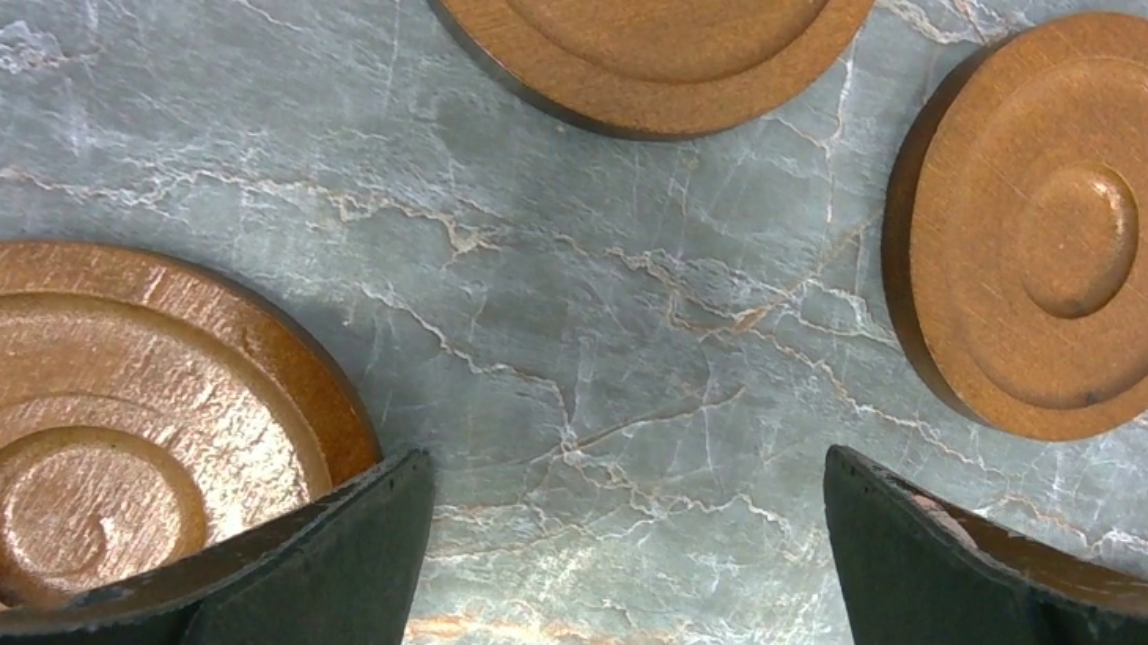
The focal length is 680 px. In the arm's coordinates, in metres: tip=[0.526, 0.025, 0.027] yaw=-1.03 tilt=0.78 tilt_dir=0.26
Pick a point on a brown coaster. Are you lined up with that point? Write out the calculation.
Brown coaster: pixel (99, 442)
Where the gripper would land if lowered straight down: (609, 449)
Error right in the image ≈ -0.102 m
Error up in the image ≈ 0.010 m
Image right, in the arm's axes = (cos(yaw), sin(yaw)) = (cos(-1.03), sin(-1.03)) = (0.515, -0.857)
Image up, in the arm's axes = (-sin(yaw), cos(yaw)) = (0.857, 0.515)
Move = error right × image right + error up × image up = -0.102 × (0.515, -0.857) + 0.010 × (0.857, 0.515) = (-0.044, 0.093) m
Target = tip + move = (0.526, 0.025) + (-0.044, 0.093) = (0.482, 0.118) m
Length of the move = √((-0.044)² + 0.093²) = 0.103 m
Lined up (within 0.02 m)? 0.103 ≥ 0.02, so no
